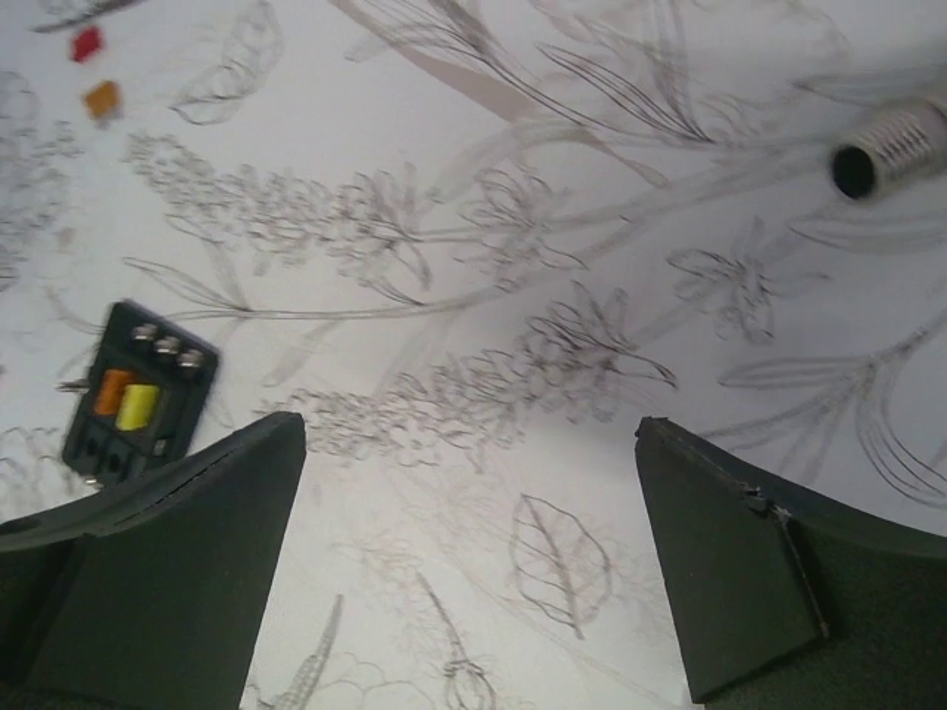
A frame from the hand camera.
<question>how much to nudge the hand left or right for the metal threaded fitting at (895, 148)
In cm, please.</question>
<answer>10.5 centimeters right.</answer>
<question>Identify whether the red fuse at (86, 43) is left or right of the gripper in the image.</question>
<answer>Left.</answer>
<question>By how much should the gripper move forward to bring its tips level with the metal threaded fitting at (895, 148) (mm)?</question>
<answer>44 millimeters.</answer>
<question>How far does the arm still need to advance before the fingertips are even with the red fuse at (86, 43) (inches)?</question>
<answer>9.2 inches.</answer>
